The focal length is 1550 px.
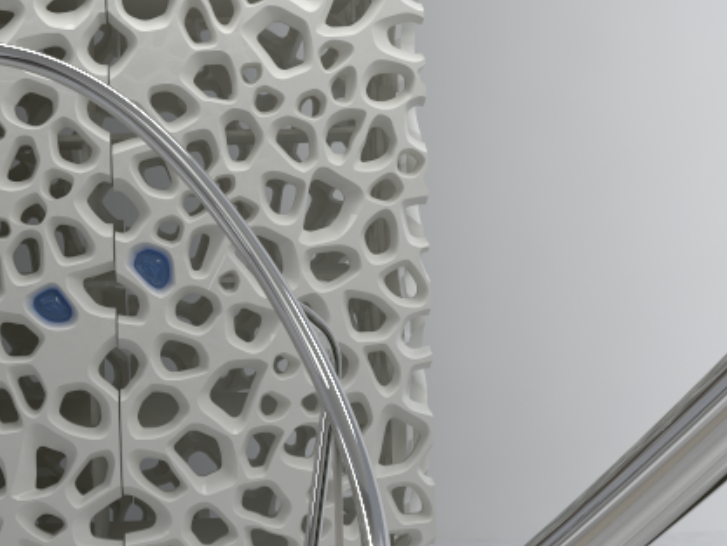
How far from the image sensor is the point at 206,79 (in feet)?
19.6

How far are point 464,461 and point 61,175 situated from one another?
3.11 m

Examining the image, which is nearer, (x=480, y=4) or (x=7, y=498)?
(x=7, y=498)

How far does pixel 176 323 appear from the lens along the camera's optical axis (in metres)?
4.89

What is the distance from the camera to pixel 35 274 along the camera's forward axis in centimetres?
484

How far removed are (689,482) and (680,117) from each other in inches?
256

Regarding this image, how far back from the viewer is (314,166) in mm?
4896

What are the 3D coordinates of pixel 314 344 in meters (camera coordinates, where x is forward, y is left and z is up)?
(3.60, 0.11, -0.17)

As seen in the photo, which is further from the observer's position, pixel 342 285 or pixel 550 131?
pixel 550 131

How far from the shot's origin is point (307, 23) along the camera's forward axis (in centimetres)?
487

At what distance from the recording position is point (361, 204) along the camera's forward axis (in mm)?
4921

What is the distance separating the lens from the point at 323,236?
493 cm

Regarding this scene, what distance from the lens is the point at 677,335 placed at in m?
7.42

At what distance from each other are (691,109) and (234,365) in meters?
3.29

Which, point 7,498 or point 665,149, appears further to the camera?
point 665,149

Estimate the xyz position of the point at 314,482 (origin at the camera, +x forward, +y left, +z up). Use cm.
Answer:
(379, 12, -51)

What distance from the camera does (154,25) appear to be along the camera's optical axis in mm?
4831

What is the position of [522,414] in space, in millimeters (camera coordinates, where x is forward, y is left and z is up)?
(7340, -733, -660)

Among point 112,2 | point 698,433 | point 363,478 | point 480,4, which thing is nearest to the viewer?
point 698,433

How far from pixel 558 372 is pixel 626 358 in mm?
325

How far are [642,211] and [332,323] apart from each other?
284 cm

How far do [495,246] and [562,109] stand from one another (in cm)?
71

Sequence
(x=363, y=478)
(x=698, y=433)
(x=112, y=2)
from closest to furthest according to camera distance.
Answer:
1. (x=698, y=433)
2. (x=363, y=478)
3. (x=112, y=2)
